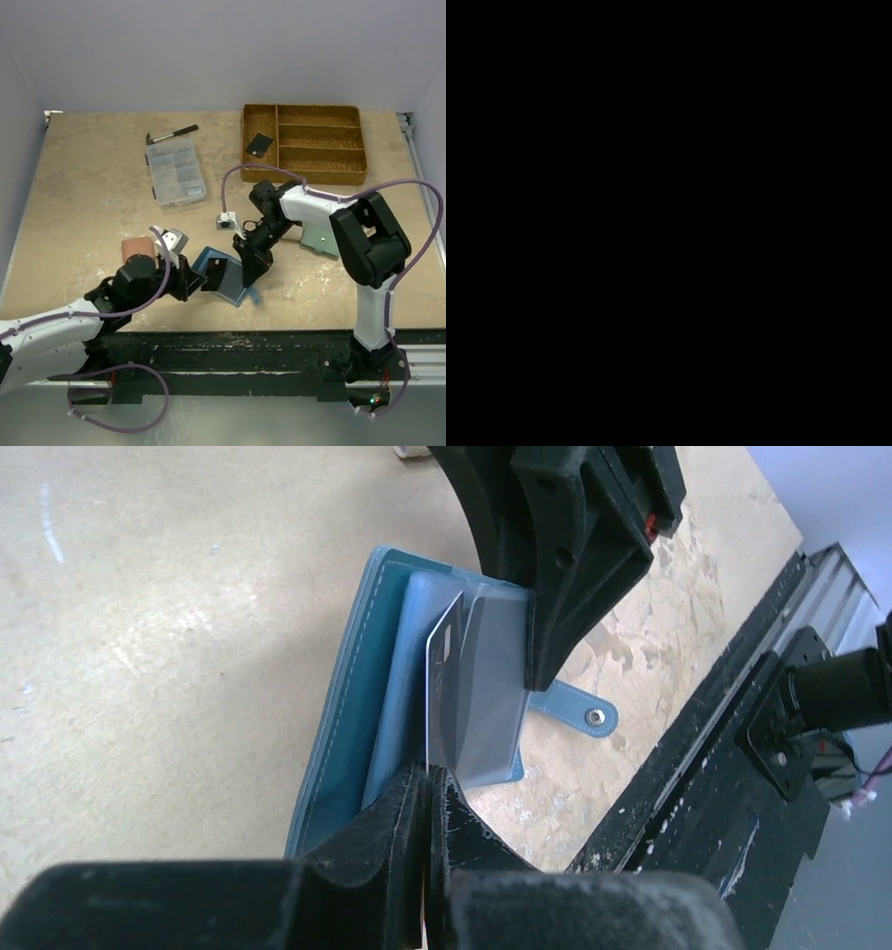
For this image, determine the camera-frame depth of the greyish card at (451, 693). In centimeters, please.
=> 15.9
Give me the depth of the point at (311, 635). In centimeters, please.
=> 22.0
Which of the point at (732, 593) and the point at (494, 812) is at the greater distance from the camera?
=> point at (732, 593)
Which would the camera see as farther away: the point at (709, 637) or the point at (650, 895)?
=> point at (709, 637)
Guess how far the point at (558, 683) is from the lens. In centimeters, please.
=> 25.0
